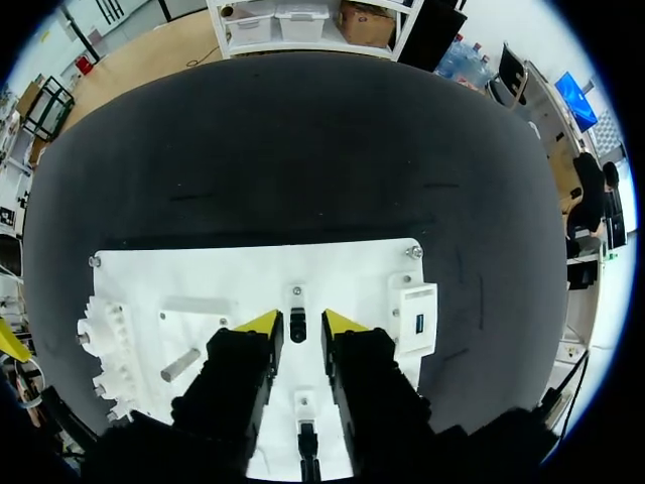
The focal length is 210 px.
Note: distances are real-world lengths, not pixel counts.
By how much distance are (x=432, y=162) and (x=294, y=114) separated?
12.8 centimetres

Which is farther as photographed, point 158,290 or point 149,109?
point 149,109

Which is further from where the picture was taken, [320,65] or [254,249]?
[320,65]

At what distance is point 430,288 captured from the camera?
0.12 m

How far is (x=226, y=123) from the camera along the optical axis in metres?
0.15

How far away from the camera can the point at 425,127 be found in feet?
0.55

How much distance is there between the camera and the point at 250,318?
128 millimetres

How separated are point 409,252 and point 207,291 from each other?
0.14 meters

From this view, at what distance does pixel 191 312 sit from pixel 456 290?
0.20 meters

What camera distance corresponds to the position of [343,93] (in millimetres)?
167

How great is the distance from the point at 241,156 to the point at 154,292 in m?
0.12

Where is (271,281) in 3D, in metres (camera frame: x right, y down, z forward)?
(-0.025, 0.029, 0.133)

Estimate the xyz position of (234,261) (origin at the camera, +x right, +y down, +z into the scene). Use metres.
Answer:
(-0.050, 0.017, 0.134)

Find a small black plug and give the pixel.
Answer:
(296, 328)

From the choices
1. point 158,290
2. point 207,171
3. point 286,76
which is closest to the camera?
point 158,290

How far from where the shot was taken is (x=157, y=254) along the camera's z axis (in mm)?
130

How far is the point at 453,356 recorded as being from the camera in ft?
0.44

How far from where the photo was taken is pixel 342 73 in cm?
17.3
